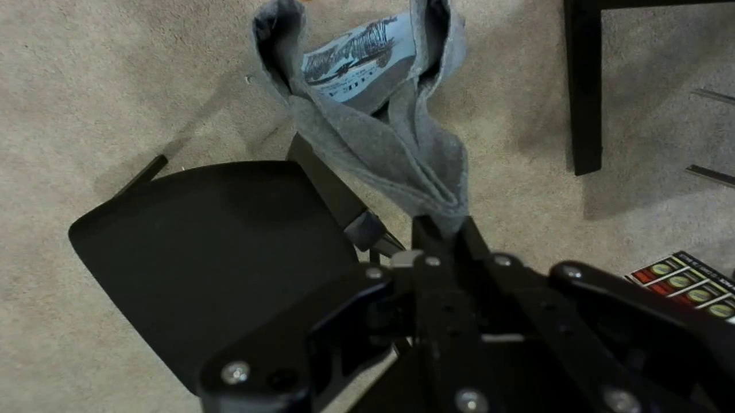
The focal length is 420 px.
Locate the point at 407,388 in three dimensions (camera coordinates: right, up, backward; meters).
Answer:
(0.007, -0.036, -0.083)

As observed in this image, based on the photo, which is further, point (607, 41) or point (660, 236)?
point (660, 236)

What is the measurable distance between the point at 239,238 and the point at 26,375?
1191 millimetres

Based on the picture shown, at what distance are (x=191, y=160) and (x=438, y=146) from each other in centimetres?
110.7

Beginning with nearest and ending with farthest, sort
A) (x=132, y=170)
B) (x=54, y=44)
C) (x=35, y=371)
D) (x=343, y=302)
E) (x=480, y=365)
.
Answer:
(x=480, y=365)
(x=343, y=302)
(x=54, y=44)
(x=132, y=170)
(x=35, y=371)

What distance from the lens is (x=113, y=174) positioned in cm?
113.9

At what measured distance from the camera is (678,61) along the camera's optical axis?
1190 mm

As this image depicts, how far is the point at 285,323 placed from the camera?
0.099 meters

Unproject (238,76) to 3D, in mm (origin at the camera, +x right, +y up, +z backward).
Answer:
(-337, 334, -1071)

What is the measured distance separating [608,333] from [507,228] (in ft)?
4.279

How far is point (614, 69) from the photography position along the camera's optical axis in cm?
117.6

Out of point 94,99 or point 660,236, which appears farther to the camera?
point 660,236

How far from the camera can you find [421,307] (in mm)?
99

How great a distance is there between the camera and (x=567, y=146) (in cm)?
125.4

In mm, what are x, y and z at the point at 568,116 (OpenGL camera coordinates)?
(572, 264, -1215)

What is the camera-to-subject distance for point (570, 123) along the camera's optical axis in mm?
1225

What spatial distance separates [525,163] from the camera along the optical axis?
1265 mm

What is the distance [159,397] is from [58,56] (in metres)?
1.123

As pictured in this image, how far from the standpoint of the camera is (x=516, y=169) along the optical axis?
50.05 inches

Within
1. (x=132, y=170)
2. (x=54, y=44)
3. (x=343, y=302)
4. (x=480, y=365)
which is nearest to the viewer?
(x=480, y=365)

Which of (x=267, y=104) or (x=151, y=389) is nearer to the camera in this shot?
(x=267, y=104)

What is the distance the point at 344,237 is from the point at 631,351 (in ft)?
2.256

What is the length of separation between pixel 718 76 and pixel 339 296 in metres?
1.558
